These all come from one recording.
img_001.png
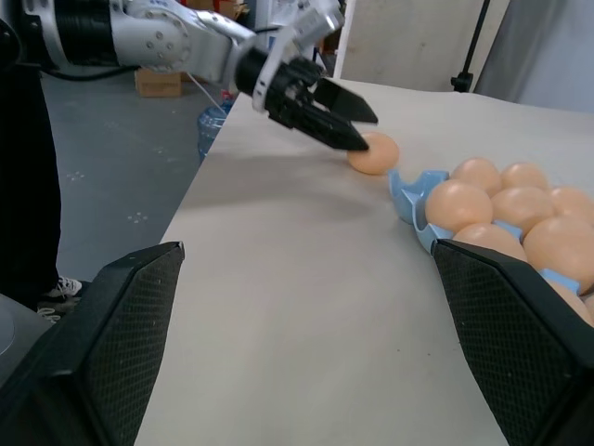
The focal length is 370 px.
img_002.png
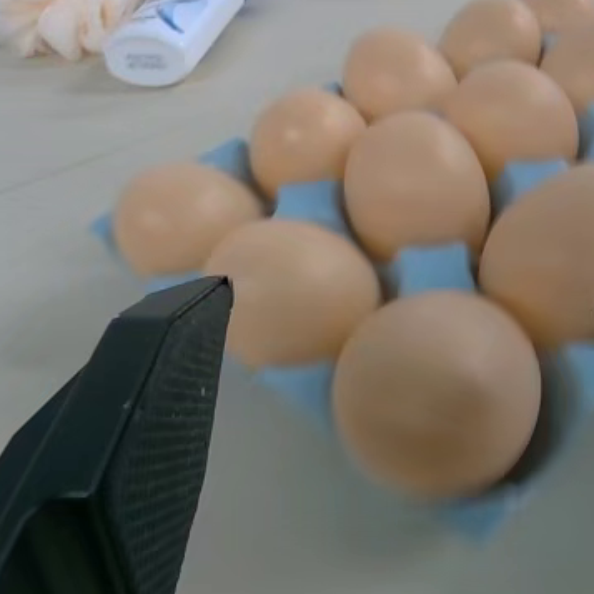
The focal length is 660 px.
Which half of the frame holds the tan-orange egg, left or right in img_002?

right

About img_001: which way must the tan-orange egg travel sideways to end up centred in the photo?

left

